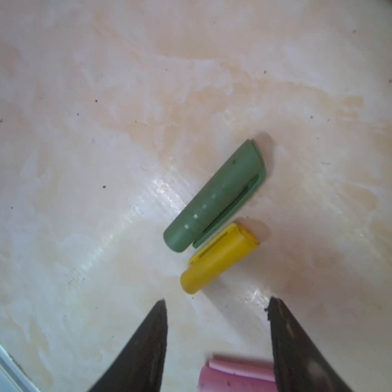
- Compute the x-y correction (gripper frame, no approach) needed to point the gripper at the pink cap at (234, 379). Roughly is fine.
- 0.01 meters to the right, then 0.04 meters down
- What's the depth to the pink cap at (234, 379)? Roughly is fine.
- 0.11 meters
